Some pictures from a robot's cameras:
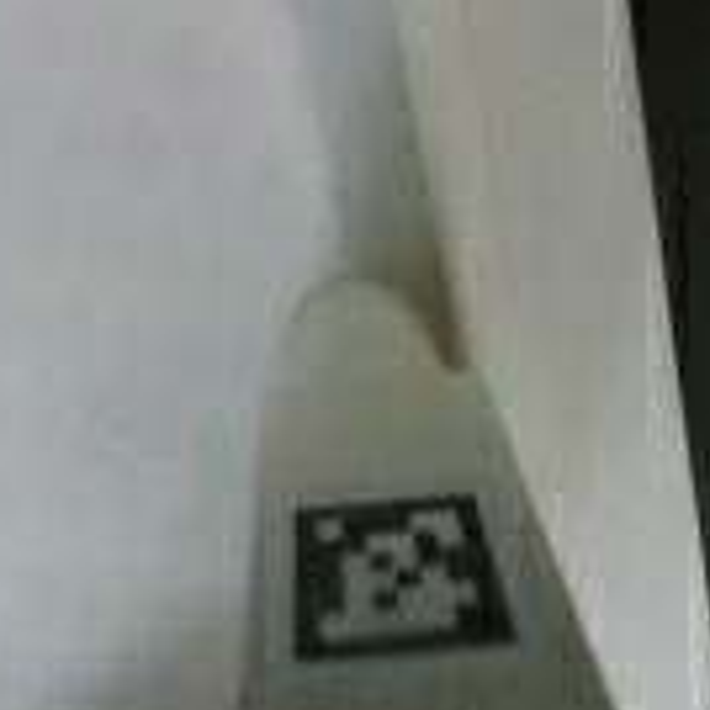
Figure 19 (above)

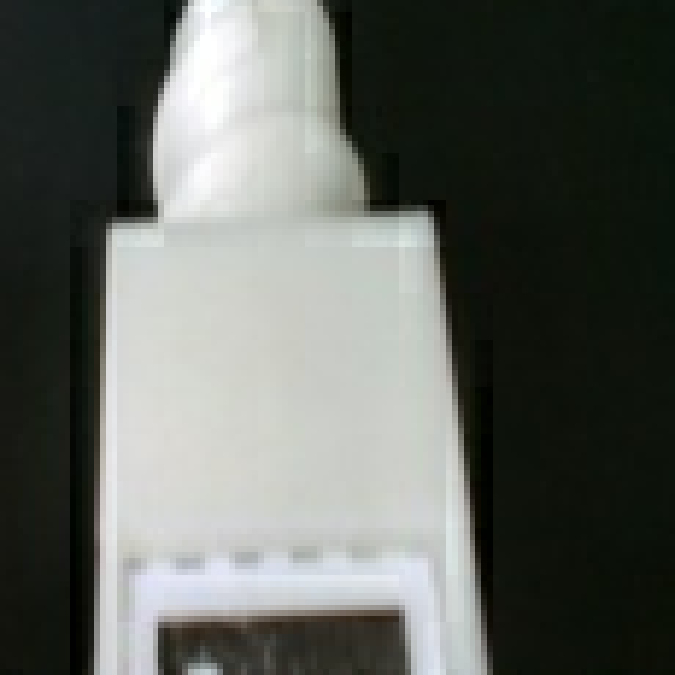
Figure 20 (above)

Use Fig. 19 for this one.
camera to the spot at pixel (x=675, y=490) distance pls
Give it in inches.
4.9 in
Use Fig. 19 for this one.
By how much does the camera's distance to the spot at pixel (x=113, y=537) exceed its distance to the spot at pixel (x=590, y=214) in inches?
1.1 in
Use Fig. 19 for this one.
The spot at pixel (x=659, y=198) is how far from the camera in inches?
5.8 in
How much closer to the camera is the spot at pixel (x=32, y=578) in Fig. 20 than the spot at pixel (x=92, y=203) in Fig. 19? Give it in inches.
1.2 in
